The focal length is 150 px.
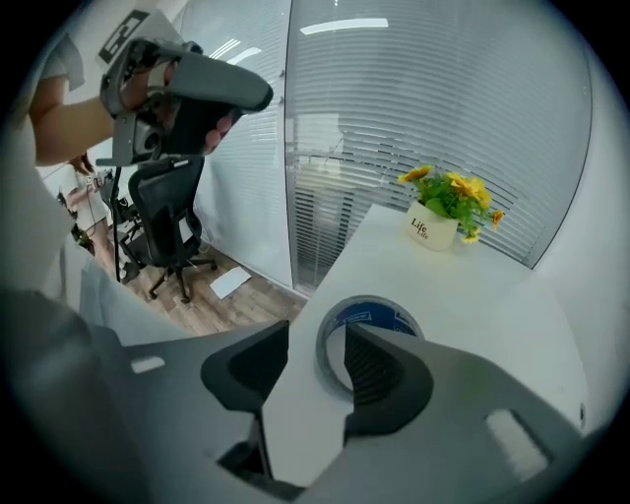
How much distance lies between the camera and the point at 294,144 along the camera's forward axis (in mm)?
489

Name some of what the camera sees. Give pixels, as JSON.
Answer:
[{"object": "roll", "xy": [379, 318]}, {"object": "black office chair", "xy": [166, 221]}]

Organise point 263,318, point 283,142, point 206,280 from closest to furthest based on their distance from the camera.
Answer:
point 283,142
point 263,318
point 206,280

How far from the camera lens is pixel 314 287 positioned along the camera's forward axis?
0.943 m

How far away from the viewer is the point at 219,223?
105.4 centimetres

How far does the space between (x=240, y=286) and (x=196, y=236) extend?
48.6 cm

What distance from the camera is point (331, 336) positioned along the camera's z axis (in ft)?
0.490

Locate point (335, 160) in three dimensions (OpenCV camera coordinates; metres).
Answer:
(0.063, -0.306, 0.467)

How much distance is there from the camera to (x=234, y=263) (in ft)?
3.933

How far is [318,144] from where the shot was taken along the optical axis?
1.498ft

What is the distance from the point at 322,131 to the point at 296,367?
59.7 cm

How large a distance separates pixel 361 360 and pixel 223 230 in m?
1.269

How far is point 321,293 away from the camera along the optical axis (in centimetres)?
19.0

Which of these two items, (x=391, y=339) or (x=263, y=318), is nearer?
(x=391, y=339)

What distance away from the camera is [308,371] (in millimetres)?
119

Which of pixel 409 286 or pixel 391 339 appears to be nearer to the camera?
pixel 391 339

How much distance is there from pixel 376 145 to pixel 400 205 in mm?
204

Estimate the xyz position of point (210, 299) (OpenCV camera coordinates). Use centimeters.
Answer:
(-77.0, 36.4, 90.9)
